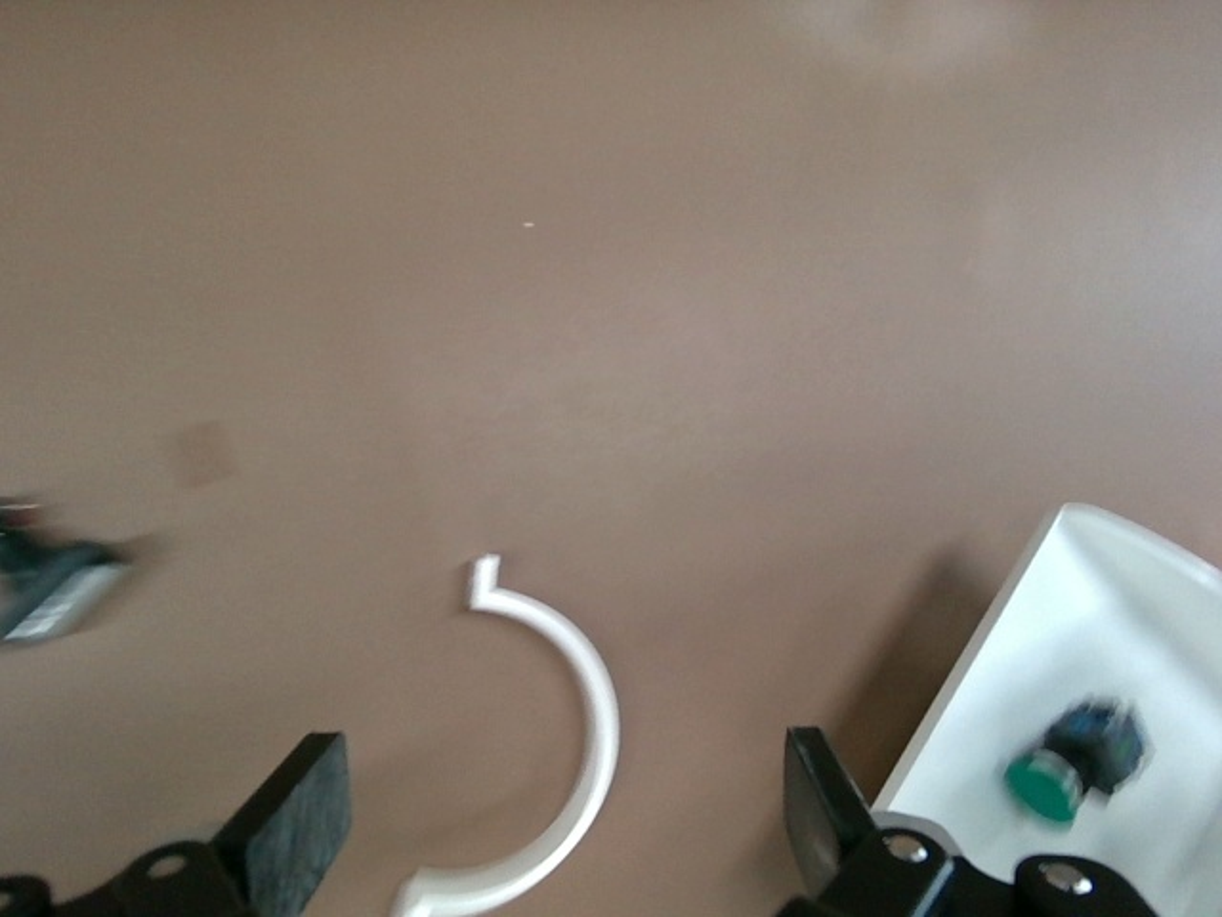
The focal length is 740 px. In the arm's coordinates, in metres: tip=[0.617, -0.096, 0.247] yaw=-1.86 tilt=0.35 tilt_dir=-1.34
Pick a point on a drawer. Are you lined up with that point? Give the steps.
Drawer: at (1070, 631)
Going straight down, the gripper lands at: (459, 619)
Gap right in the image ~ 0.383 m
Gap up in the image ~ -0.023 m
Image right, in the arm's axes = (cos(yaw), sin(yaw)) = (cos(-1.86), sin(-1.86)) = (-0.285, -0.958)
Image up, in the arm's axes = (-sin(yaw), cos(yaw)) = (0.958, -0.285)
Move = gap right * image right + gap up * image up = 0.383 * (-0.285, -0.958) + (-0.023) * (0.958, -0.285) = (-0.131, -0.360) m
New position = tip + move = (0.617, -0.096) + (-0.131, -0.360) = (0.486, -0.456) m
Distance to move = sqrt((-0.131)**2 + (-0.360)**2) = 0.383 m
Lined up (within 0.02 m)? 0.383 >= 0.02, so no
